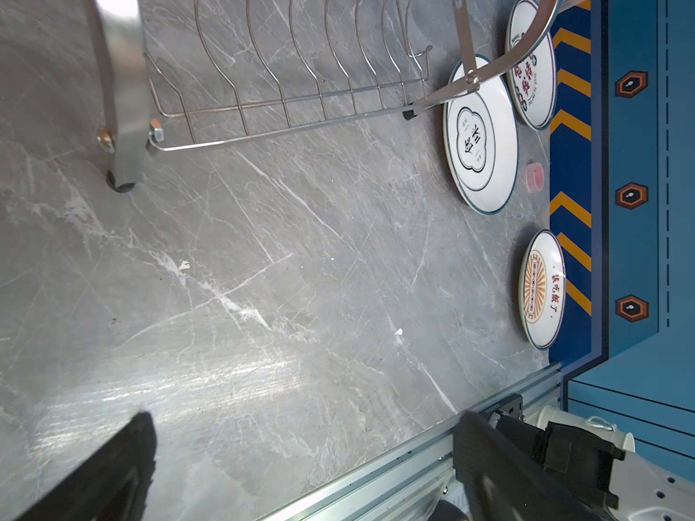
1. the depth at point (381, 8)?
Roughly 34.0 centimeters.
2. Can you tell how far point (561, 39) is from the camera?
Roughly 72.5 centimeters.
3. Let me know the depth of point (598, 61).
Roughly 68.1 centimeters.
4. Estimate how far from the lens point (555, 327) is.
Roughly 64.5 centimeters.
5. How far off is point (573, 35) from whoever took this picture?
Roughly 70.9 centimeters.
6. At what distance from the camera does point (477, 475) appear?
Roughly 9.6 centimeters.
